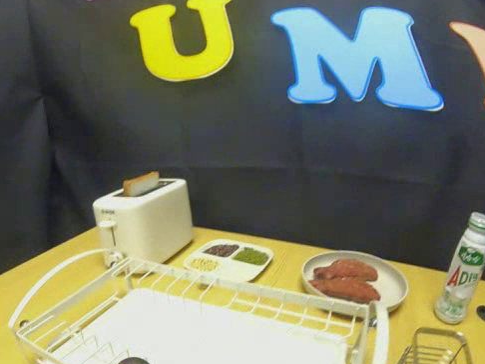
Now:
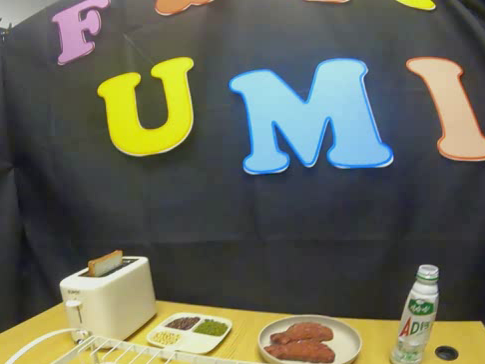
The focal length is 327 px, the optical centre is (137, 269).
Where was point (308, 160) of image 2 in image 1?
[356, 95]
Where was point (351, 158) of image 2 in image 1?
[401, 98]
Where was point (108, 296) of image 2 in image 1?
[144, 217]
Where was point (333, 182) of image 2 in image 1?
[382, 120]
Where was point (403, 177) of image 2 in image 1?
[451, 127]
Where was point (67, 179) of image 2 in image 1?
[100, 105]
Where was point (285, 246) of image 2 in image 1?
[331, 179]
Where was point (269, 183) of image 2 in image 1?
[315, 114]
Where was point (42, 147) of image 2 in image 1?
[73, 75]
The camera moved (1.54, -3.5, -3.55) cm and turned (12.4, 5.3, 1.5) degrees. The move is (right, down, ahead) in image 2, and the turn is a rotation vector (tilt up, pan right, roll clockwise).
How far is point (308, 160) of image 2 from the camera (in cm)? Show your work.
In image 1: (356, 95)
Lens distortion: too large to triangulate
Depth by eye ~ 63.9 cm
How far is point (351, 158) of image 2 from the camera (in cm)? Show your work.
In image 1: (401, 98)
Lens distortion: too large to triangulate
Depth by eye ~ 57.1 cm
